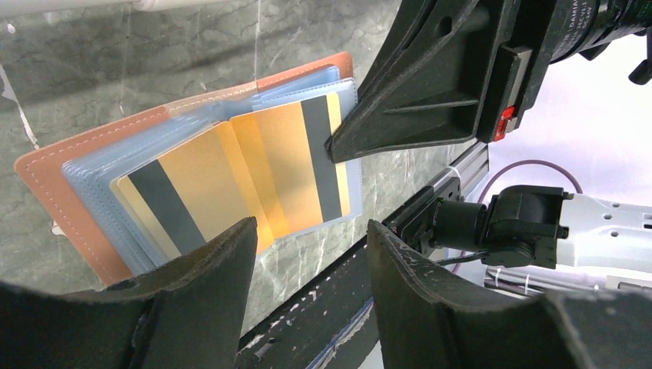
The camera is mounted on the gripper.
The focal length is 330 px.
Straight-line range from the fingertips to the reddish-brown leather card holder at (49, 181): 102 millimetres.
